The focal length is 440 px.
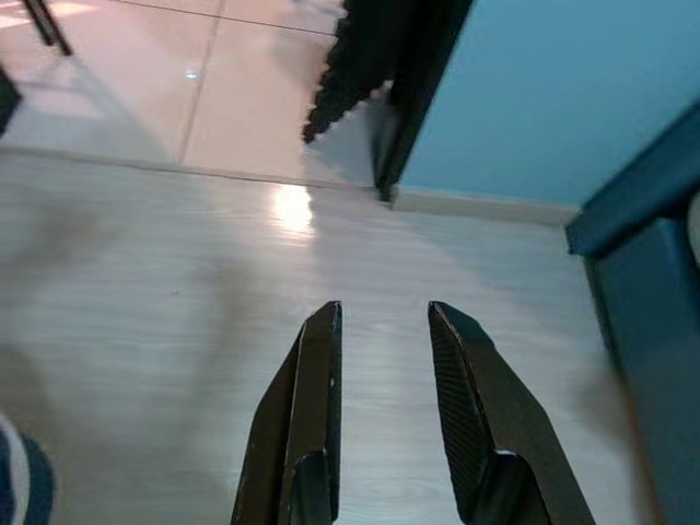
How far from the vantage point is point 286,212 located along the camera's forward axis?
36.68 inches

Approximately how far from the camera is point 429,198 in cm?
93.1

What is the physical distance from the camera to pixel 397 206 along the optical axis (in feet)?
3.136

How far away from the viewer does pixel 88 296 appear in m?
0.826

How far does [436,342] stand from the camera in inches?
3.98

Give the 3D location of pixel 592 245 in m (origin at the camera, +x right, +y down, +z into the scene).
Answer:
(0.511, -0.021, 0.944)

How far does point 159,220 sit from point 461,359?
0.897 metres

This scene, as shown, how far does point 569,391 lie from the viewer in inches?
33.72

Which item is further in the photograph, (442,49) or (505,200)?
(505,200)

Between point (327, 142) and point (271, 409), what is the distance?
100.2 centimetres

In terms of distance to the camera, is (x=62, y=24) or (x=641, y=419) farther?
(x=62, y=24)

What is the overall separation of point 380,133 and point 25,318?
0.815 meters

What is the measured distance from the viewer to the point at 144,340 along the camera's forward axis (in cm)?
81.2

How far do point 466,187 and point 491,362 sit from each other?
875 mm

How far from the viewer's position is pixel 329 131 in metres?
1.054

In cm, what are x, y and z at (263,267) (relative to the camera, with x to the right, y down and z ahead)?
(-16.9, 2.3, 87.2)

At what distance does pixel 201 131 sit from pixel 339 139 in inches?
12.14

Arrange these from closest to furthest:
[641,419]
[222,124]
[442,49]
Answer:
[442,49]
[641,419]
[222,124]

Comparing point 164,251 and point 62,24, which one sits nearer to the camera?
point 164,251

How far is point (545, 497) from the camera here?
0.198 ft

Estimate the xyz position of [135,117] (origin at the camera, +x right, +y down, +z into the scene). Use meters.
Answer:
(-0.471, -0.302, 0.979)

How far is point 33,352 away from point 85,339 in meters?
0.091

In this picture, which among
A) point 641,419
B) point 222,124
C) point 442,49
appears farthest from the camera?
point 222,124
